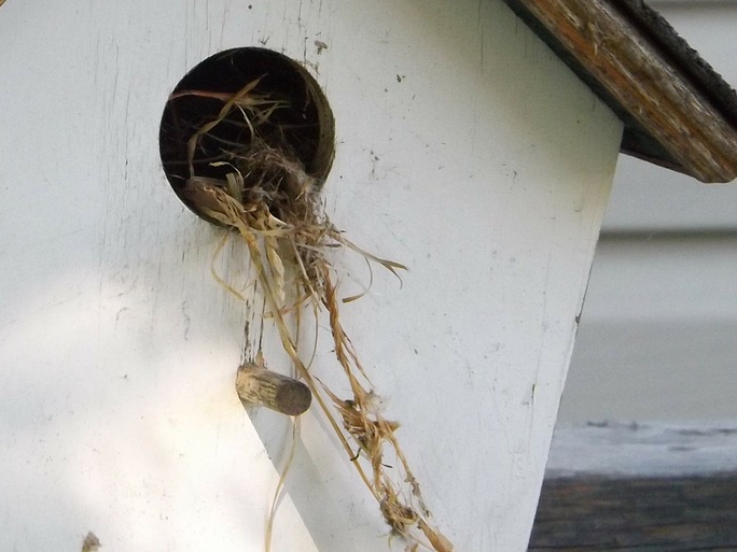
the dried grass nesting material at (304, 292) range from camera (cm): 60.8
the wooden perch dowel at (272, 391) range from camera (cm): 59.3
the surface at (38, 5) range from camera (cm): 58.2
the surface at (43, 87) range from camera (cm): 58.5
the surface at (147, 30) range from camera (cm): 59.0
